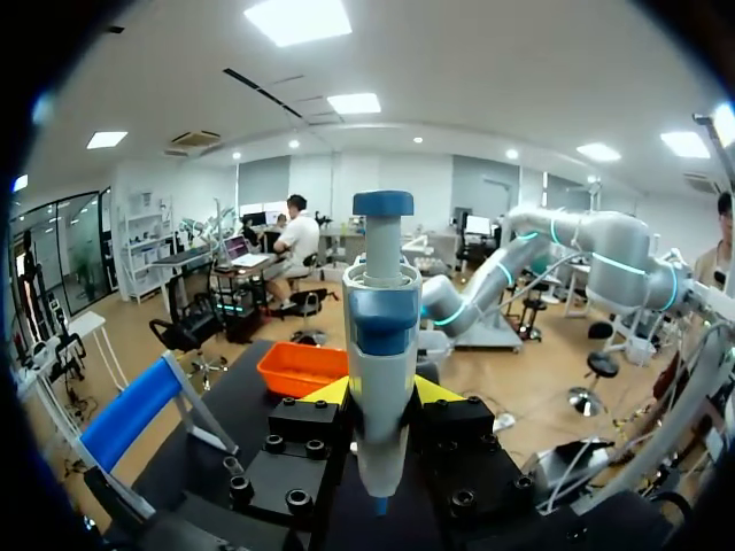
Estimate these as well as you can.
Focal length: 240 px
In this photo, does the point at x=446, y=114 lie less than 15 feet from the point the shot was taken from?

Yes.

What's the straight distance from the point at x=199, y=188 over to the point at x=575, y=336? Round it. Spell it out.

Twenty-four feet.

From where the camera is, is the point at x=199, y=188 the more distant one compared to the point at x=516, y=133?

Yes.

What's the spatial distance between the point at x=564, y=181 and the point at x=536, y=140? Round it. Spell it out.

Nine feet.

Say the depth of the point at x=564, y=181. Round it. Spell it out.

Fourteen feet.

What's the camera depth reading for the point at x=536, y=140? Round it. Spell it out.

Nine feet.

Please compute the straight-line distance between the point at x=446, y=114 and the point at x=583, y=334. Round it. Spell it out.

Twelve feet.

